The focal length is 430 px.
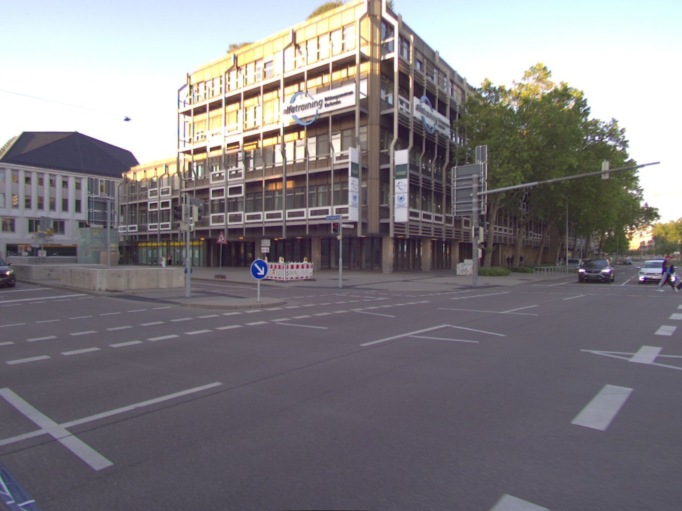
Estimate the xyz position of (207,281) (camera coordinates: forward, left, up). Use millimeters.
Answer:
(26904, 8519, -1598)

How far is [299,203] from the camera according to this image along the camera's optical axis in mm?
40775

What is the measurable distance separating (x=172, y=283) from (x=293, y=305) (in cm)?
790

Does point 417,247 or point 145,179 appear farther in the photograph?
point 145,179

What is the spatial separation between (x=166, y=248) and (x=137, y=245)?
6.76 m

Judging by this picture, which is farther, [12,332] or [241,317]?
[241,317]

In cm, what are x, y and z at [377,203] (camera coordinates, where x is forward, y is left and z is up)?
(3209, -277, 377)

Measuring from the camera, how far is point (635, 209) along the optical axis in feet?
237

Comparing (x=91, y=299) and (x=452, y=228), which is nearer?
(x=91, y=299)

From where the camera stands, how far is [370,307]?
12720 millimetres

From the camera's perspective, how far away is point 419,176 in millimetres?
35550

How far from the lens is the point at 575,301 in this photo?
1491 centimetres

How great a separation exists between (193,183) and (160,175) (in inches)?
499

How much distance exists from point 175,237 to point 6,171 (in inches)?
1046

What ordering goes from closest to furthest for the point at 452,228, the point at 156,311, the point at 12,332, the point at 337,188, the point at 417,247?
the point at 12,332, the point at 156,311, the point at 337,188, the point at 452,228, the point at 417,247

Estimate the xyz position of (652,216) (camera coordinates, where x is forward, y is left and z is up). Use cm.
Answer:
(8003, -5744, 692)

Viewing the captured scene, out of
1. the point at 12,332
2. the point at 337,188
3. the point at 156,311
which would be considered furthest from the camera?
the point at 337,188

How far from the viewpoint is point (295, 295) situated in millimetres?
17186

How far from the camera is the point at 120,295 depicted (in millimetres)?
15092

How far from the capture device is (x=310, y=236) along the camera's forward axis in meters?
37.5

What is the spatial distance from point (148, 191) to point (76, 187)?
70.8ft

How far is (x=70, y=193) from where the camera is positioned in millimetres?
61218

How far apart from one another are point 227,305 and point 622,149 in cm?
5280
